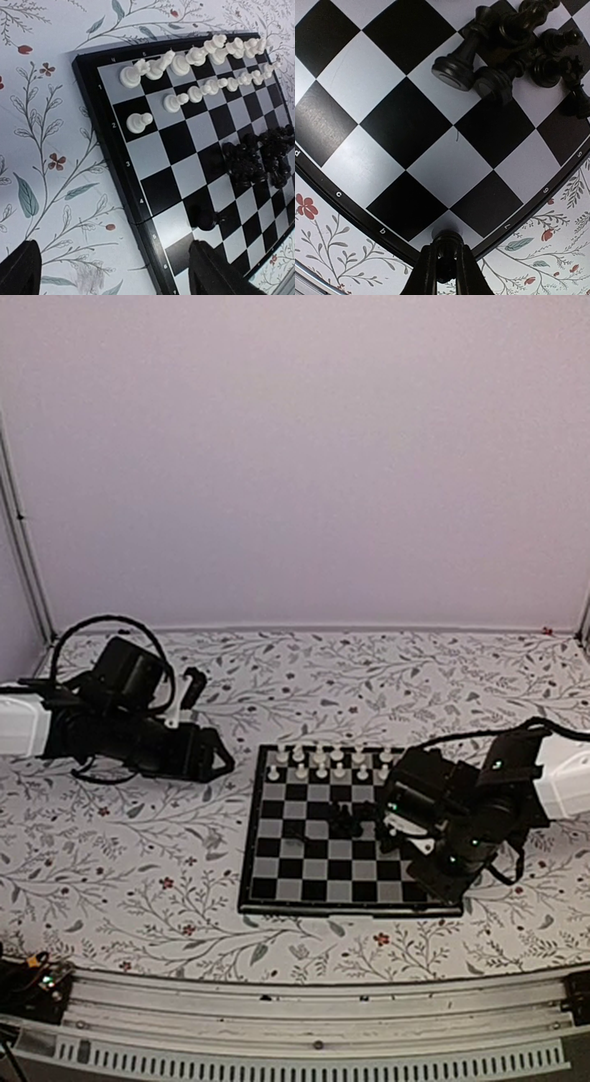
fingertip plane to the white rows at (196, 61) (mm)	171
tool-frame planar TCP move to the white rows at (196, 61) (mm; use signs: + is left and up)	-79, 50
